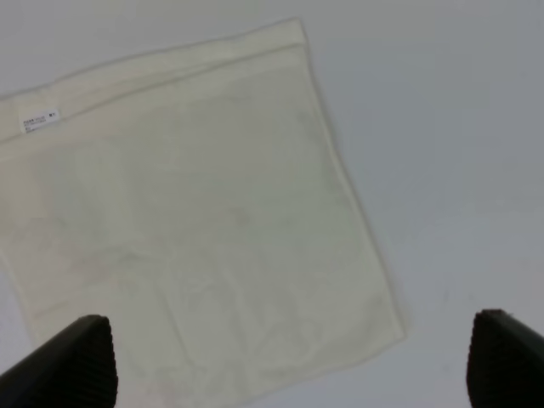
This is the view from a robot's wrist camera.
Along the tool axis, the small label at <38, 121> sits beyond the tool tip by 25.1 centimeters.
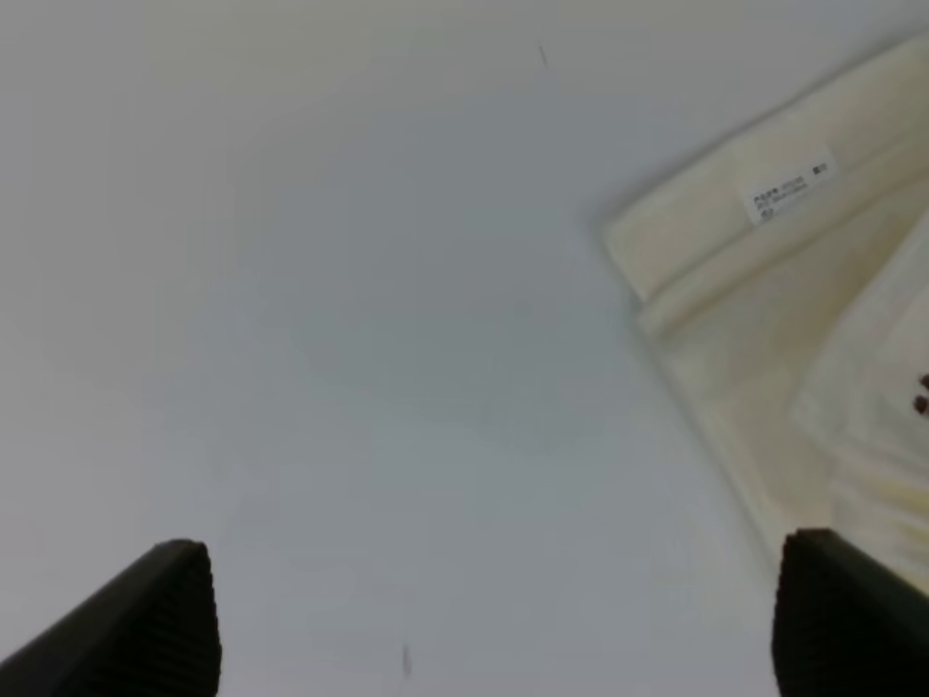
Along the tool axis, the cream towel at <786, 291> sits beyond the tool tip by 14.2 centimeters.
